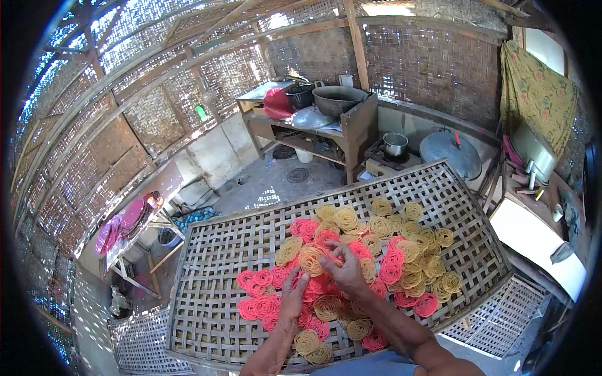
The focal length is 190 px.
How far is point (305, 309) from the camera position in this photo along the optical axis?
0.419 meters

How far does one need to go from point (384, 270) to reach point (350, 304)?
0.437 ft

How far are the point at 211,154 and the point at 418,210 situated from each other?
2142 mm

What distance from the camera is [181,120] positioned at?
5.476 ft

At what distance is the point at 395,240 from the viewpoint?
0.506 m

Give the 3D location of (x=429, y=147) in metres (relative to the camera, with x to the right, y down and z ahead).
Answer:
(0.731, -0.216, 0.915)

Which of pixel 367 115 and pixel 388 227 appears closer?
pixel 388 227

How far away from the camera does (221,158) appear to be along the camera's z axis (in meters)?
2.147

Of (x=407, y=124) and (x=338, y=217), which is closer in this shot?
(x=338, y=217)

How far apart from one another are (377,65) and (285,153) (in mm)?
1512

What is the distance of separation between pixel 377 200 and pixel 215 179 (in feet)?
6.744

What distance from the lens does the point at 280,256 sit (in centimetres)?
54.7

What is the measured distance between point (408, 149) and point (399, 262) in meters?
1.025

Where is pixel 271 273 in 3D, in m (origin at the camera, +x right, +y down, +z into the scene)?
(-0.090, 0.262, 0.523)

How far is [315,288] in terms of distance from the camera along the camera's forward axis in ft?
1.309

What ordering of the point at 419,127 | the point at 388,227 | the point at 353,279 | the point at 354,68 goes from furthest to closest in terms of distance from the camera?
1. the point at 354,68
2. the point at 419,127
3. the point at 388,227
4. the point at 353,279

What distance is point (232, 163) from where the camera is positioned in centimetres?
227.8

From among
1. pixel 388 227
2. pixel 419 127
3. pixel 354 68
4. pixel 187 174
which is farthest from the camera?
pixel 187 174

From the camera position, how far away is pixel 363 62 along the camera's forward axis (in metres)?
1.297

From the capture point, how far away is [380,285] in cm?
42.4

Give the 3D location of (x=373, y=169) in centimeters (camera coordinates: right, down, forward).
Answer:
(51.2, -11.6, 131.0)

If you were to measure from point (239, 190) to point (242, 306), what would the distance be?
1.843 m
